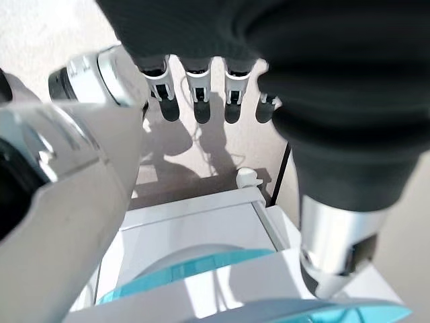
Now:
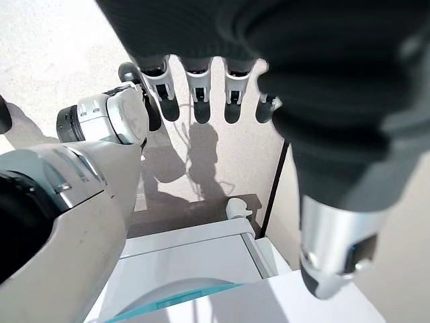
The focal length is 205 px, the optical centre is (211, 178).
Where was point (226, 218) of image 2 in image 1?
[237, 187]
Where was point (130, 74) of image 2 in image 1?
hidden
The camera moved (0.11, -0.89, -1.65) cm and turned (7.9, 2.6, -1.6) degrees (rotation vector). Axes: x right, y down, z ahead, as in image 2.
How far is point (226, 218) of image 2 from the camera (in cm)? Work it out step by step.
Same point in image 1: (237, 187)
Lens distortion: small
Without the rotation = (237, 187) rotated by (-7.9, -2.6, 1.6) degrees = (227, 216)
Disparity in y = 216 - 218 = -2 px, too small to triangulate
Depth by eye ≈ 85.0 cm
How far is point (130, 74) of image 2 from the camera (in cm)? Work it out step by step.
Same point in image 1: hidden, so can't triangulate
Depth by eye ≈ 53.0 cm
